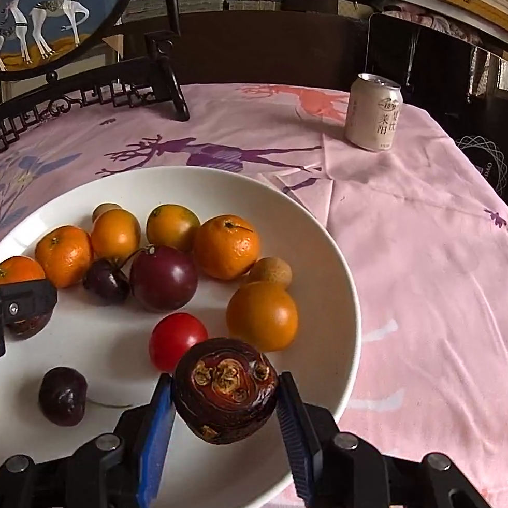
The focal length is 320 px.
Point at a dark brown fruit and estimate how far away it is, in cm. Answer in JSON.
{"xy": [226, 398], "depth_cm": 10.7}
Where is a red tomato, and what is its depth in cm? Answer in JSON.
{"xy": [177, 340], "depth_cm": 15.4}
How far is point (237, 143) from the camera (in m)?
0.33
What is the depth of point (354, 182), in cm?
26.1
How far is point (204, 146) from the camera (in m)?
0.33
